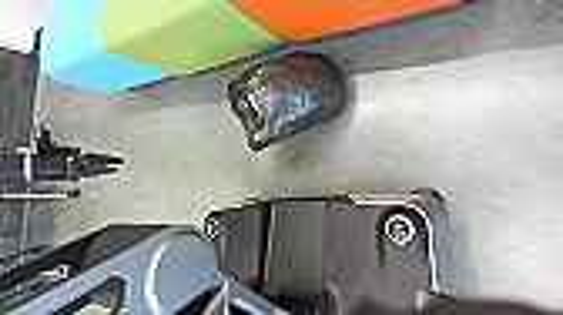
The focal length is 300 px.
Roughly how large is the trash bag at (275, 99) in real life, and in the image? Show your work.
Physical size ~ 35.8 cm
Opposite edges: (239, 115), (340, 71)
Size in pixels = sqrt((340 - 239)**2 + (115 - 71)**2) = 110 px
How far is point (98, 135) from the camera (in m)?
1.997
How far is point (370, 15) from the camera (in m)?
0.804
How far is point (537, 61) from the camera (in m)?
0.729
